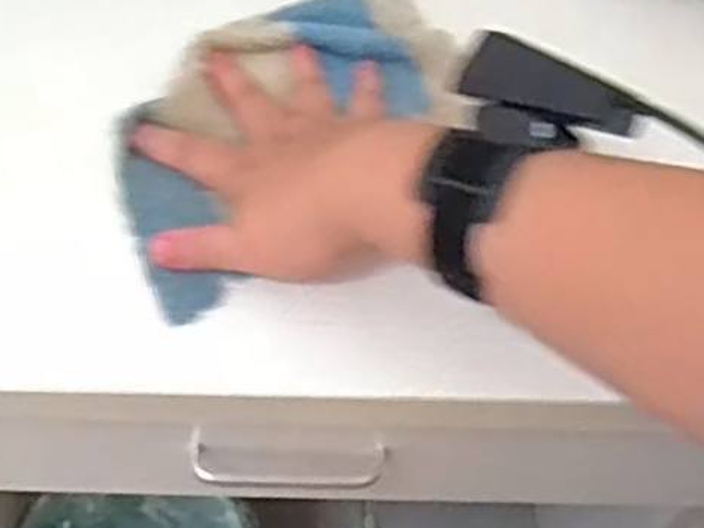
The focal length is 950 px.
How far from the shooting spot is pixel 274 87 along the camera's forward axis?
0.480 meters

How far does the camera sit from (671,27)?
528 millimetres

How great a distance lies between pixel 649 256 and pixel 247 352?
0.185 meters

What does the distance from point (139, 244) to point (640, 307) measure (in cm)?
23.1

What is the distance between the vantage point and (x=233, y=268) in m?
0.418

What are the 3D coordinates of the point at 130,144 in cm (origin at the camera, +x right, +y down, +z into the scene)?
(-10.8, -5.8, 45.5)

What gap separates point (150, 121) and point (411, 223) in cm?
17.1

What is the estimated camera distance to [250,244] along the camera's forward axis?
1.359ft

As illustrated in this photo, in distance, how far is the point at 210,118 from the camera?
46.3 cm

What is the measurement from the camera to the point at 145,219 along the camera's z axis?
44.9 cm

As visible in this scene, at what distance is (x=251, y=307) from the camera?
42.5 cm

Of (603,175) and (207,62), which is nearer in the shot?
(603,175)

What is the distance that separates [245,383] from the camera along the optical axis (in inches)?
16.37

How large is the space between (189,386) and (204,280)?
4.8 centimetres

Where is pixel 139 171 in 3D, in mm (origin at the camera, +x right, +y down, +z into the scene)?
(-104, -45, 454)

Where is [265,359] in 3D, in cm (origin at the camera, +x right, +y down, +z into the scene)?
(-3.9, 4.1, 41.9)

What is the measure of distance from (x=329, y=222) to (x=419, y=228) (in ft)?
0.150

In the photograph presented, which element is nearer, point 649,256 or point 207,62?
point 649,256

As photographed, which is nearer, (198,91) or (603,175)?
(603,175)

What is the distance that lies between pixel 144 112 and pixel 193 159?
1.74 inches

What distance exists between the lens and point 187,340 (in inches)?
16.54
